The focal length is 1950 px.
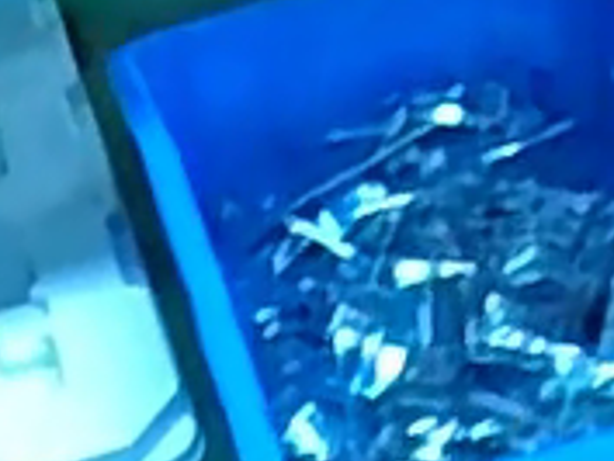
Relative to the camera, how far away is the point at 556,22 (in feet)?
1.662

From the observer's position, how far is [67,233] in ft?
1.708

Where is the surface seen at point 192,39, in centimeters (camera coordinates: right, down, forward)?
(-2.8, -4.7, 49.1)

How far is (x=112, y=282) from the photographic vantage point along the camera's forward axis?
501mm

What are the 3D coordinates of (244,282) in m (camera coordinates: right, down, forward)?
(-0.015, 0.013, 0.477)

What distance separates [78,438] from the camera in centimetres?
45.8

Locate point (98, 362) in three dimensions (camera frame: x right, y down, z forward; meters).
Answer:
(-0.050, 0.032, 0.474)

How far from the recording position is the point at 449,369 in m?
0.405

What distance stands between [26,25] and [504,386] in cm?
27.2

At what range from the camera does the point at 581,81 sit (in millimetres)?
510

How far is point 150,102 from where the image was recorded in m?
0.463

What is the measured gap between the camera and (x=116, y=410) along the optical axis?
0.460 metres

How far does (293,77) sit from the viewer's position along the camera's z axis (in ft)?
1.631
